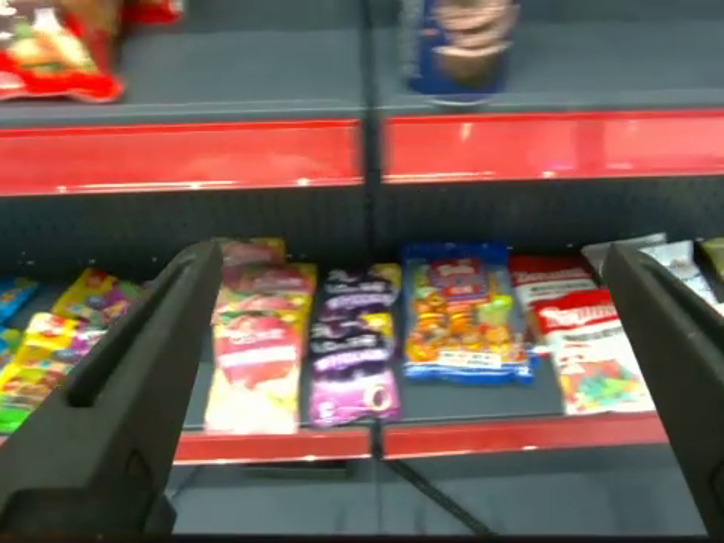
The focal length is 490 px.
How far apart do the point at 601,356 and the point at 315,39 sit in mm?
505

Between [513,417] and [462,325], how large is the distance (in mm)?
132

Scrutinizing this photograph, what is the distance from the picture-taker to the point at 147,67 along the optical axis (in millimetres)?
365

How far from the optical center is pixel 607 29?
0.39 m

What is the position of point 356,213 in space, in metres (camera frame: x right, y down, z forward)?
(-0.007, -0.084, 0.735)

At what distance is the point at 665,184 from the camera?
721 millimetres

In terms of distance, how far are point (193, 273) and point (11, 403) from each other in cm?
65.8

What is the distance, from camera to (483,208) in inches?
28.98

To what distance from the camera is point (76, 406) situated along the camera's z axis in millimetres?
80

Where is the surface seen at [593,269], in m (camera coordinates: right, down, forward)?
(0.349, -0.003, 0.737)

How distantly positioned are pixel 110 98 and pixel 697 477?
0.35 m

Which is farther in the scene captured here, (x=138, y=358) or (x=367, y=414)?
(x=367, y=414)

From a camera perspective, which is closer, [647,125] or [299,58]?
[647,125]

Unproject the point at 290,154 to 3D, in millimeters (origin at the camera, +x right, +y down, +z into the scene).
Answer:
(-44, -72, 311)

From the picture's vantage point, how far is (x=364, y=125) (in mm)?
307

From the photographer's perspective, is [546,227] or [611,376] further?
[546,227]

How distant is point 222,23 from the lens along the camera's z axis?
1.398ft

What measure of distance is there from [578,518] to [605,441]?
379mm

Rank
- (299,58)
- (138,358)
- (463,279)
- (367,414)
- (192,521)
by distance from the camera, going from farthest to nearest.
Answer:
(192,521) → (463,279) → (367,414) → (299,58) → (138,358)

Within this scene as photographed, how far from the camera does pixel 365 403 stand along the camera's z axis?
0.60 m

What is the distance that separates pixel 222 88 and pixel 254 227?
1.399 feet

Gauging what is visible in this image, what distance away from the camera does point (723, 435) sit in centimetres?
8.1

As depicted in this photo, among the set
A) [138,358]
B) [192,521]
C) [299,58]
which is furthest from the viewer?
[192,521]
